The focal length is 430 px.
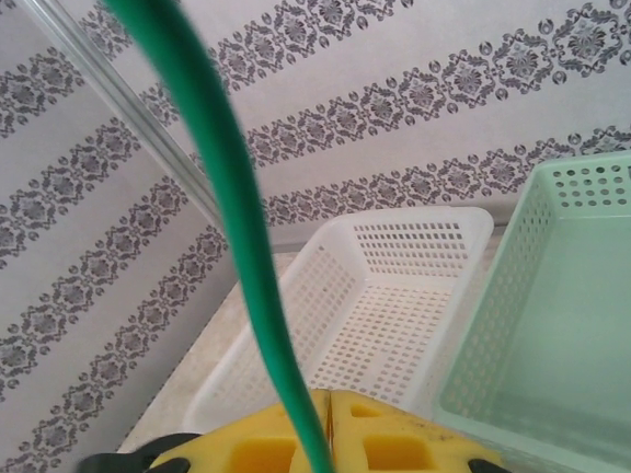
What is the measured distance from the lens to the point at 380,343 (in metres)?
0.538

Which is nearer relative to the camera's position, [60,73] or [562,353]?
[562,353]

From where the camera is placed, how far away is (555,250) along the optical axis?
0.496 m

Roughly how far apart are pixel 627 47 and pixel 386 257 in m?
0.354

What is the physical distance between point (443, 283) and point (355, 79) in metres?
0.287

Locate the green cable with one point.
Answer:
(244, 256)

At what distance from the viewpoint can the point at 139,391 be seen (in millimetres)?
776

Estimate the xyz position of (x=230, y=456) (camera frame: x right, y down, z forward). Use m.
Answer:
(-0.013, 0.034, 0.066)

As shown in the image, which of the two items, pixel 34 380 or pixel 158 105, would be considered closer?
pixel 34 380

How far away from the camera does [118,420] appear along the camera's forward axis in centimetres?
74.5

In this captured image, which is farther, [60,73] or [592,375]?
[60,73]

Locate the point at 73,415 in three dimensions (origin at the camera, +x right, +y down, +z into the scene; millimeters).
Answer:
(-392, 291, 698)

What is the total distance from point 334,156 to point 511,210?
10.63 inches

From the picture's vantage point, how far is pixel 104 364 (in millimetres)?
739

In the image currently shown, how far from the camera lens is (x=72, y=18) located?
2.355ft

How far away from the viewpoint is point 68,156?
2.382 feet

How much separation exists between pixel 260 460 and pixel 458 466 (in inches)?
1.28

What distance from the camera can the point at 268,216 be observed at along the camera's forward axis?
0.873 meters
